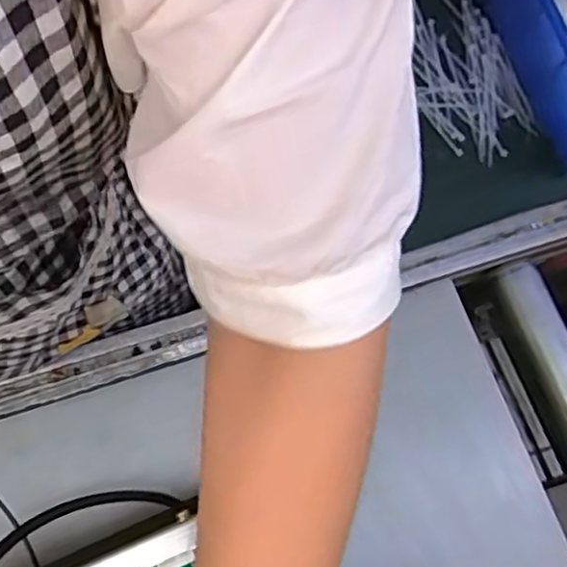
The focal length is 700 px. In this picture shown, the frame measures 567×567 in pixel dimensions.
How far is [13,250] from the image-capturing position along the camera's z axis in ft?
1.156

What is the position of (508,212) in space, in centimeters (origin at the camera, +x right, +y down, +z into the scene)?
(20.8, -6.4, 71.3)

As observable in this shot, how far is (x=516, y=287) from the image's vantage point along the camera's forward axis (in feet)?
2.340

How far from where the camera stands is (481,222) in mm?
721

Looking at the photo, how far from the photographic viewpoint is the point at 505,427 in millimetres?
647

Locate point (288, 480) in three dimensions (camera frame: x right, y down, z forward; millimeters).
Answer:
(1, 76, 264)

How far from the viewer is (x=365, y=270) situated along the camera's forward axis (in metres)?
0.260

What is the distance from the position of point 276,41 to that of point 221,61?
18 millimetres

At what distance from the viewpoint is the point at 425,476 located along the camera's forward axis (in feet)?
2.013

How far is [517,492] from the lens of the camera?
24.60 inches

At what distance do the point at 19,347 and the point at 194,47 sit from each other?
305 millimetres

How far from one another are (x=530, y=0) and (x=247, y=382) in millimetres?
544

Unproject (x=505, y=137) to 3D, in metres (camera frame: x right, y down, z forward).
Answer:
(0.205, -0.135, 0.721)

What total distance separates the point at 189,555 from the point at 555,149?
1.679 feet

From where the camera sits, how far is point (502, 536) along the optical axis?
1.989 ft

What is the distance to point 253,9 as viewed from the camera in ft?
0.666
